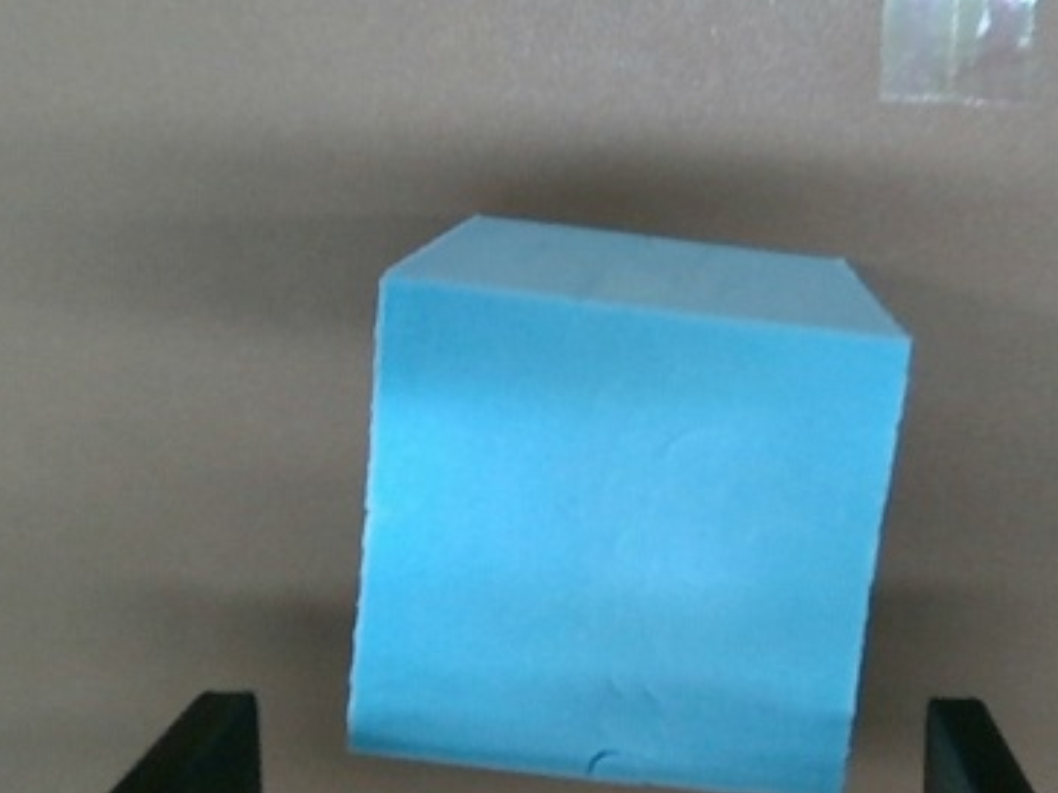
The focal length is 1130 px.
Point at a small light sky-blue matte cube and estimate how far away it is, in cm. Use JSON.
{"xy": [631, 467], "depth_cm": 12.9}
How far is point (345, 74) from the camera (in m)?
0.174
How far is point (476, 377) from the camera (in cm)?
12.8
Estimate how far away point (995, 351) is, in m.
0.183
